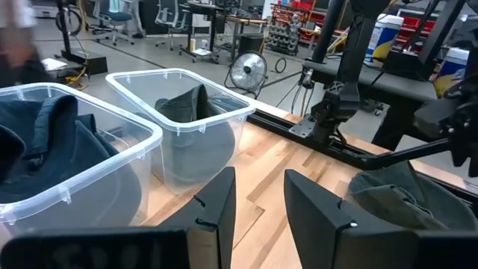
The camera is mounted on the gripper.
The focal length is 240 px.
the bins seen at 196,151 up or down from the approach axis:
Down
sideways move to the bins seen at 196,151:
Left by 8.8 cm
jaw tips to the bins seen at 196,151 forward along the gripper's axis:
28.1 cm
